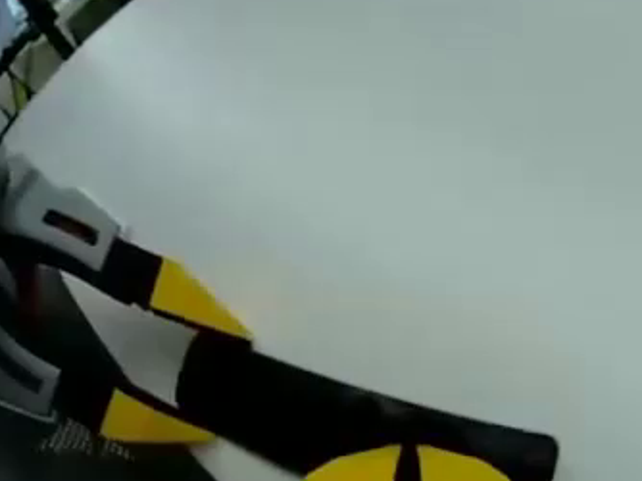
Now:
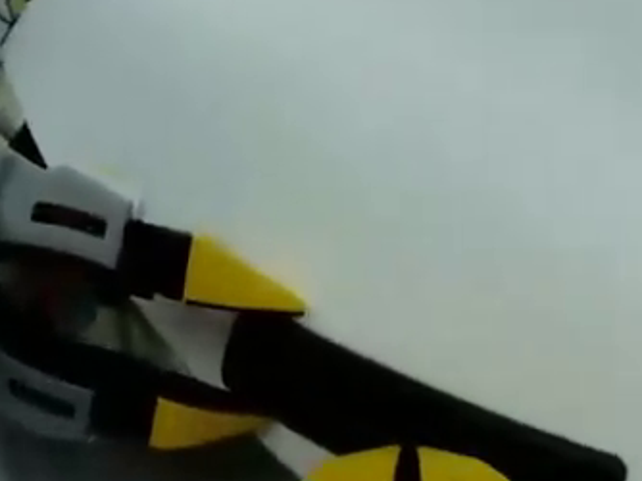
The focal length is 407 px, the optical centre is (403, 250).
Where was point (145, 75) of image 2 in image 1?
[135, 169]
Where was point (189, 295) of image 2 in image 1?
[155, 305]
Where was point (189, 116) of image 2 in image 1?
[170, 201]
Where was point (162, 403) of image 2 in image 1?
[118, 395]
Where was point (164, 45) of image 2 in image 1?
[153, 144]
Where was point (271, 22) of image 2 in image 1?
[242, 127]
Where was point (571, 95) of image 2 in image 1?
[480, 163]
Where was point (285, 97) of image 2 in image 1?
[249, 185]
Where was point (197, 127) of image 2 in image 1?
[176, 210]
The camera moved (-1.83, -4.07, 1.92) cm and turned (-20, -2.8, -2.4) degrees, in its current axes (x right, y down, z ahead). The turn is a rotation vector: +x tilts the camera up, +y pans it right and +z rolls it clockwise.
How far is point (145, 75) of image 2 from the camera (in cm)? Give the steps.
In image 1: (135, 169)
Lens distortion: too large to triangulate
Estimated depth: about 20.3 cm
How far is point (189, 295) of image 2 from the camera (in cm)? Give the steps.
In image 1: (155, 305)
Lens distortion: too large to triangulate
Estimated depth: about 10.9 cm
